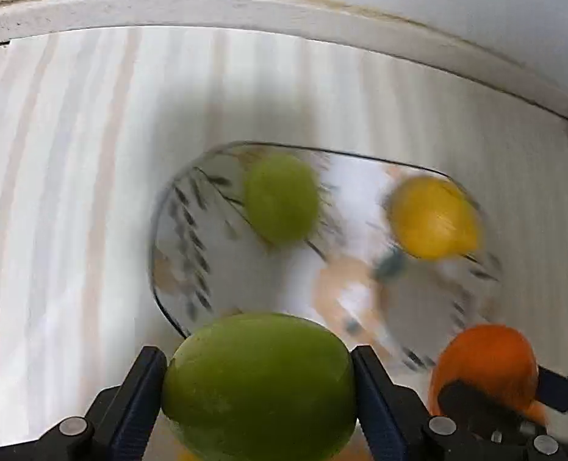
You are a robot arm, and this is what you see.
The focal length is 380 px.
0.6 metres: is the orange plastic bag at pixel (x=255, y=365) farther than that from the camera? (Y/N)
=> Not found
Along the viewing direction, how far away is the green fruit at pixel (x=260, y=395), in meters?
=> 0.087
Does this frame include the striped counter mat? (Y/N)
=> Y
